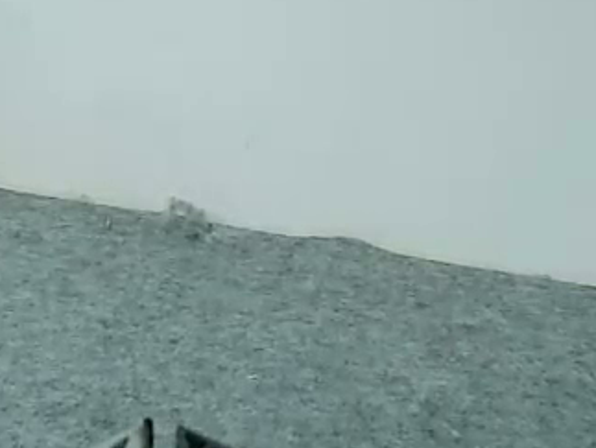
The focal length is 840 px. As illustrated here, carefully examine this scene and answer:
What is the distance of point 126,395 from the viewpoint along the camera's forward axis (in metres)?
0.406

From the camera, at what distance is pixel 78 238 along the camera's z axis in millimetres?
514

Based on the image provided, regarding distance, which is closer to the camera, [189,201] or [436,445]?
[436,445]

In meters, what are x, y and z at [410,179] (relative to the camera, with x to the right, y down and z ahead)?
(0.068, -0.027, 0.523)

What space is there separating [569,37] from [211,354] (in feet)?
0.819

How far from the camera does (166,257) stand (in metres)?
0.506

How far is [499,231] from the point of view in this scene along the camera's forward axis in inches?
20.83

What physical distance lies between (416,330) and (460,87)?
0.456 feet

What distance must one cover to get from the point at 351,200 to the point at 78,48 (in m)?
0.195

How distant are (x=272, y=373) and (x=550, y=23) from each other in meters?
0.232

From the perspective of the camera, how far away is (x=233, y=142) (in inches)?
21.02

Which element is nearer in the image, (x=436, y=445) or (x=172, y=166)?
(x=436, y=445)

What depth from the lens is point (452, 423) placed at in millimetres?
407

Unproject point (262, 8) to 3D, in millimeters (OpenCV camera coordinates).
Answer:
(-20, -121, 486)

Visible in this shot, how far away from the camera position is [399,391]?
42.3cm

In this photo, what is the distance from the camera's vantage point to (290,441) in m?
0.386

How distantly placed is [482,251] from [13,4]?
32.7cm

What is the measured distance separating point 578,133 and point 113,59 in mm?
276

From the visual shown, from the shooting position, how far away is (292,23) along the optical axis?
1.597 ft

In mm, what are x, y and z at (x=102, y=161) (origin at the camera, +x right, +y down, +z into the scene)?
(-132, -43, 561)
